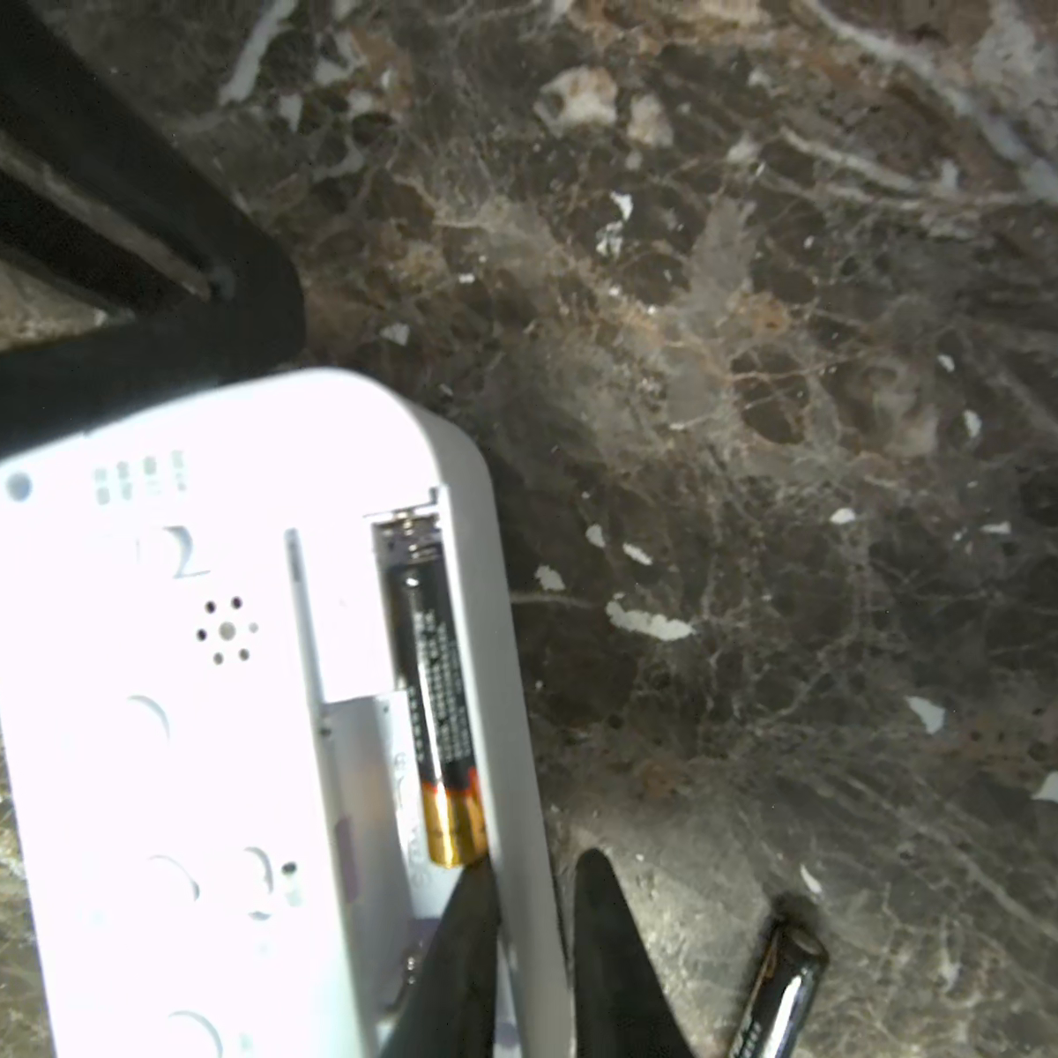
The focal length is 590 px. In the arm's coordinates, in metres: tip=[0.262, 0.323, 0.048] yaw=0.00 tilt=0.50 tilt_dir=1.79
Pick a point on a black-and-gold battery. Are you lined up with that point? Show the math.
Black-and-gold battery: at (436, 716)
Going straight down, the gripper lands at: (532, 878)
Error right in the picture ≈ -0.013 m
Error up in the picture ≈ 0.027 m
Picture right, in the arm's axes = (cos(yaw), sin(yaw)) = (cos(0.00), sin(0.00)) = (1.000, 0.000)
Picture up, in the arm's axes = (-sin(yaw), cos(yaw)) = (0.000, 1.000)
Move = error right * picture right + error up * picture up = -0.013 * (1.000, 0.000) + 0.027 * (0.000, 1.000) = (-0.013, 0.027) m
New position = tip + move = (0.262, 0.323) + (-0.013, 0.027) = (0.249, 0.350) m
Length of the move = sqrt((-0.013)^2 + 0.027^2) = 0.030 m
Lined up (within 0.02 m)? 0.030 >= 0.02, so no
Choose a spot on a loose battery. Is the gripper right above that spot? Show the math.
Loose battery: at (779, 988)
Going straight down, the gripper lands at: (532, 878)
Error right in the picture ≈ 0.046 m
Error up in the picture ≈ -0.030 m
Picture right, in the arm's axes = (cos(yaw), sin(yaw)) = (cos(0.00), sin(0.00)) = (1.000, 0.000)
Picture up, in the arm's axes = (-sin(yaw), cos(yaw)) = (0.000, 1.000)
Move = error right * picture right + error up * picture up = 0.046 * (1.000, 0.000) + (-0.030) * (0.000, 1.000) = (0.046, -0.030) m
New position = tip + move = (0.262, 0.323) + (0.046, -0.030) = (0.308, 0.293) m
Length of the move = sqrt(0.046^2 + (-0.030)^2) = 0.055 m
Lined up (within 0.02 m)? 0.055 >= 0.02, so no
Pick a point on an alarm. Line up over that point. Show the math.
Alarm: at (201, 734)
Going straight down, the gripper lands at: (532, 878)
Error right in the picture ≈ -0.047 m
Error up in the picture ≈ 0.024 m
Picture right, in the arm's axes = (cos(yaw), sin(yaw)) = (cos(0.00), sin(0.00)) = (1.000, 0.000)
Picture up, in the arm's axes = (-sin(yaw), cos(yaw)) = (0.000, 1.000)
Move = error right * picture right + error up * picture up = -0.047 * (1.000, 0.000) + 0.024 * (0.000, 1.000) = (-0.047, 0.024) m
New position = tip + move = (0.262, 0.323) + (-0.047, 0.024) = (0.215, 0.347) m
Length of the move = sqrt((-0.047)^2 + 0.024^2) = 0.053 m
Lined up before moving (within 0.02 m)? 0.053 >= 0.02, so no
